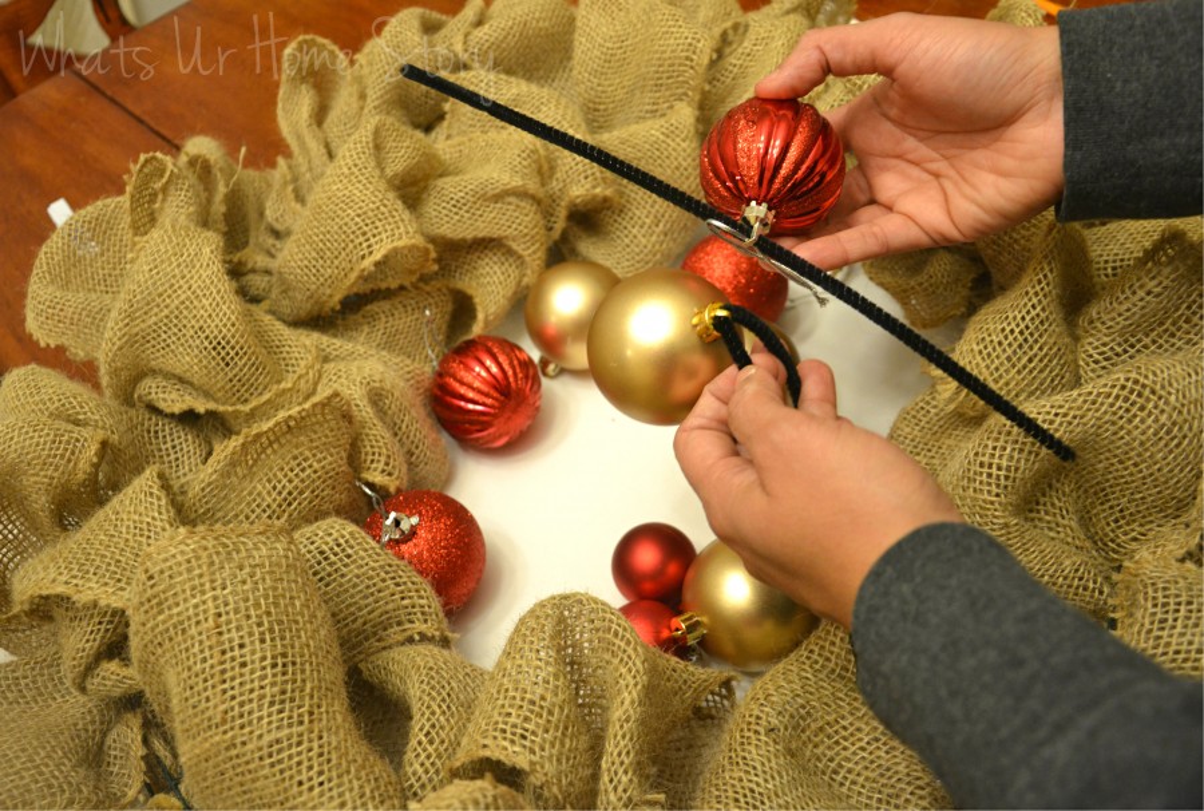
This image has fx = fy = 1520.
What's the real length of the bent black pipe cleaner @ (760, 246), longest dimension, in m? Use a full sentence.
Judging from the image, the bent black pipe cleaner @ (760, 246) is about 0.293m long.
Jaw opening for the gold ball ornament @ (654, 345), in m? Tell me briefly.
Edge to edge, the gold ball ornament @ (654, 345) spans 0.062m.
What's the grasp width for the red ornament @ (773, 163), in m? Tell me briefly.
The breadth of the red ornament @ (773, 163) is about 0.055m.
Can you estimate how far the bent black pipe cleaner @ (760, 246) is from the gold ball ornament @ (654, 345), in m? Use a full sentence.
The actual distance between the gold ball ornament @ (654, 345) and the bent black pipe cleaner @ (760, 246) is close to 0.057m.
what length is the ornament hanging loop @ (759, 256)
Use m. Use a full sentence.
The true length of the ornament hanging loop @ (759, 256), not its pixel size, is 0.056m.
